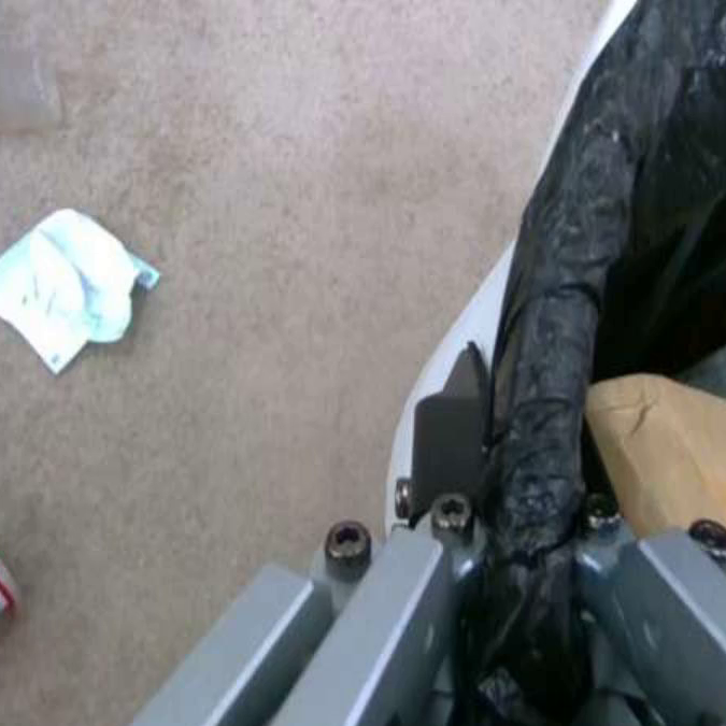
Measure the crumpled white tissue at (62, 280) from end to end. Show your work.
Physical size: about 11.0 cm
Endpoints: (19, 238), (121, 337)
Apparent size = sqrt((121 - 19)^2 + (337 - 238)^2) = 142 px
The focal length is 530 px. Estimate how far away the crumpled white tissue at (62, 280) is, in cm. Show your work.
Distance = focal length * physical size / apparent size = 530 * 11.0 / 142 = 41.1 cm
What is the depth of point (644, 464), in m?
0.12
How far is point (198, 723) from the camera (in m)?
0.06
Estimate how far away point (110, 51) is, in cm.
54.5
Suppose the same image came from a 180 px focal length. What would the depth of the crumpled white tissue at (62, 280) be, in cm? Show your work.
Distance = focal length * physical size / apparent size = 180 * 11.0 / 142 = 13.9 cm
